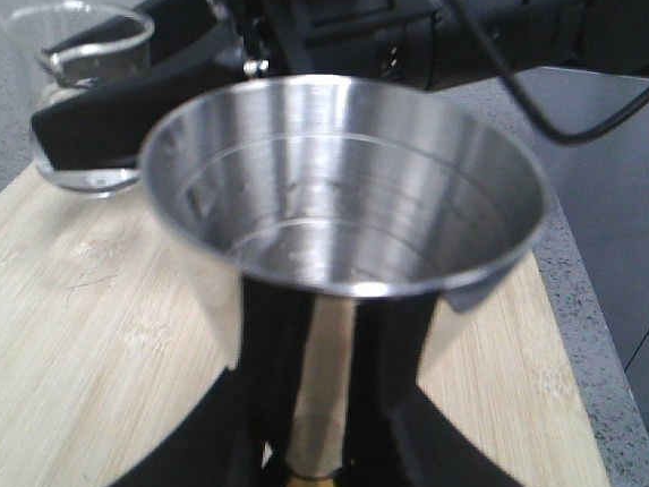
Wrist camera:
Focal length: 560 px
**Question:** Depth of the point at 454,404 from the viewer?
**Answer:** about 212 millimeters

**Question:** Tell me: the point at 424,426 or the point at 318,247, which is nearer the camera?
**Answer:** the point at 424,426

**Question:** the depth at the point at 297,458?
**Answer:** about 76 millimeters

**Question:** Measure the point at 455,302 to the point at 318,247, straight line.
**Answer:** about 63 millimeters

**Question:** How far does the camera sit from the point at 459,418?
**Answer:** about 207 millimeters

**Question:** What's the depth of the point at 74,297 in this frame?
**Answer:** about 237 millimeters

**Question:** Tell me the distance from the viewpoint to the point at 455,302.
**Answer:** about 67 millimeters

